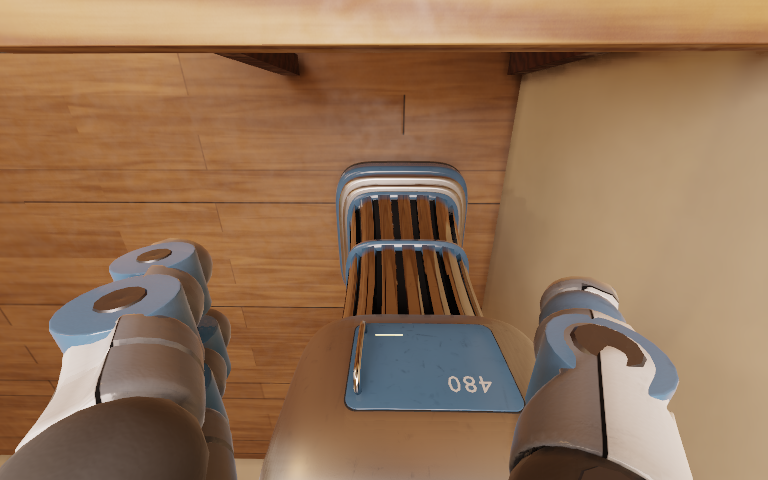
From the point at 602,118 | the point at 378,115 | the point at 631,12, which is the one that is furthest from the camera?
the point at 378,115

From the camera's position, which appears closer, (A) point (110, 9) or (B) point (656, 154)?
(A) point (110, 9)

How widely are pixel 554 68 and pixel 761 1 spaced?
1.974 feet

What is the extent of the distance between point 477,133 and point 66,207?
5.500 feet

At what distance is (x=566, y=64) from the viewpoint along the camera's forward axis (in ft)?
2.38

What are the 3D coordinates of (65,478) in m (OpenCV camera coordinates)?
(-0.037, 0.028, 0.034)

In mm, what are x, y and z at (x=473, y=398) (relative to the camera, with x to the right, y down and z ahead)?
(91, 161, 292)

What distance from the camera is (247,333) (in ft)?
4.78

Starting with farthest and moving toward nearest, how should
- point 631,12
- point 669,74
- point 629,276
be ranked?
point 629,276
point 669,74
point 631,12

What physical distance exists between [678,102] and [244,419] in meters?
2.24

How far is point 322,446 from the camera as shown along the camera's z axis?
0.26m

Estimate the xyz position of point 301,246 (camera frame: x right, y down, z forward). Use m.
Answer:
(-0.357, 0.028, 1.248)

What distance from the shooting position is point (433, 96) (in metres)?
1.00

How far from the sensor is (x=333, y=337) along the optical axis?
382 millimetres

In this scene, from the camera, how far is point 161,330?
59 millimetres

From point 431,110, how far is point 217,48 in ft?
2.79

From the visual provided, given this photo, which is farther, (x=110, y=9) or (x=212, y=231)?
(x=212, y=231)

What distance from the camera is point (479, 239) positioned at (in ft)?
4.01

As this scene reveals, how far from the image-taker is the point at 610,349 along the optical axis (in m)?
0.07

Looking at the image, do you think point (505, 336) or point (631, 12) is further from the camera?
point (505, 336)

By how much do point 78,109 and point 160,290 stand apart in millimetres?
1500

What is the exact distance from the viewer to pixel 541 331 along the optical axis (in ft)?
0.29

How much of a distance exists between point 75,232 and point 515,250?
1801 millimetres
